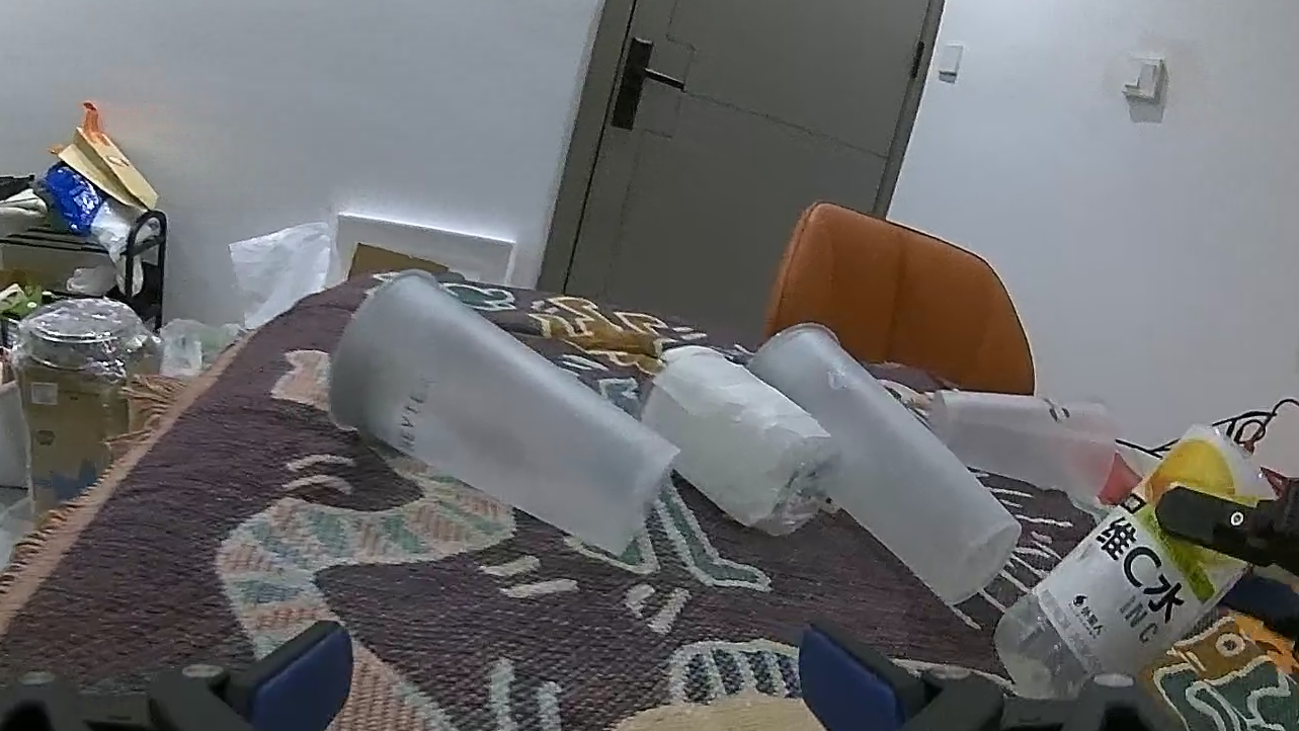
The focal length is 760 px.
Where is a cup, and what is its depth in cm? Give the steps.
Position in the image: (426, 375)
Endpoints: (345, 330), (660, 488)
Span in pixels = √((660 - 345)² + (488 - 330)²) = 352 px
Physical span ≈ 15.3 cm
Distance from the camera = focal length · physical span / span in pixels = 760 · 15.3 / 352 = 33.0 cm
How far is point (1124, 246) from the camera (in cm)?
104.7
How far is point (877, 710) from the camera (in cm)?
10.8
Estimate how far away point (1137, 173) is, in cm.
100.2
